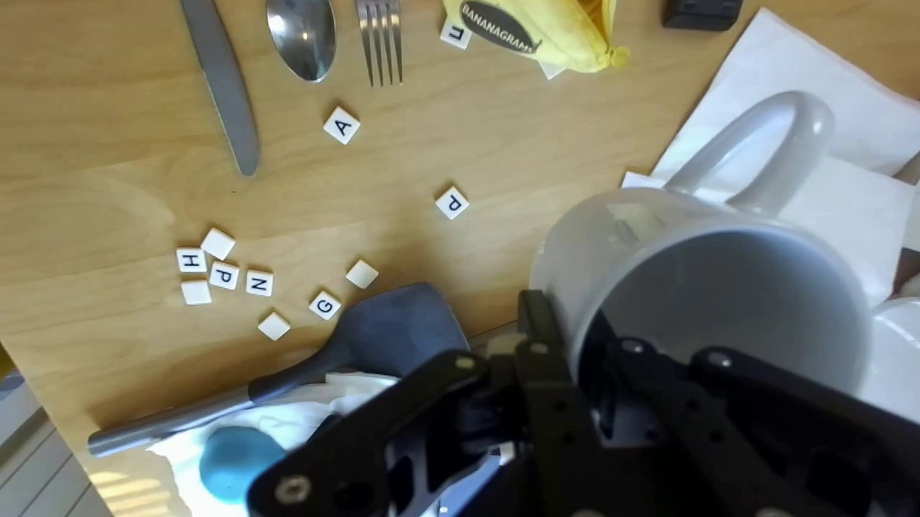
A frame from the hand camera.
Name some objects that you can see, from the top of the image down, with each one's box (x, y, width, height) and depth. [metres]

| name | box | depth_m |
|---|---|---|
| metal spoon | [266, 0, 70, 83] | 0.326 |
| metal knife | [180, 0, 79, 176] | 0.341 |
| yellow fabric pouch | [443, 0, 186, 73] | 0.309 |
| white cloth | [650, 9, 270, 296] | 0.396 |
| white letter tile | [323, 107, 37, 37] | 0.361 |
| white letter tile | [436, 186, 33, 34] | 0.391 |
| white letter tile | [201, 228, 34, 32] | 0.391 |
| white letter tile | [176, 248, 31, 25] | 0.395 |
| white letter tile | [346, 259, 33, 30] | 0.411 |
| white letter tile | [209, 261, 30, 29] | 0.402 |
| white letter tile | [245, 270, 28, 27] | 0.407 |
| white letter tile | [181, 280, 31, 25] | 0.407 |
| black plastic object | [247, 283, 222, 121] | 0.411 |
| white letter tile | [309, 291, 32, 29] | 0.419 |
| white letter tile | [257, 312, 33, 28] | 0.424 |
| white cloth | [148, 373, 248, 144] | 0.440 |
| blue round object | [199, 427, 86, 77] | 0.429 |

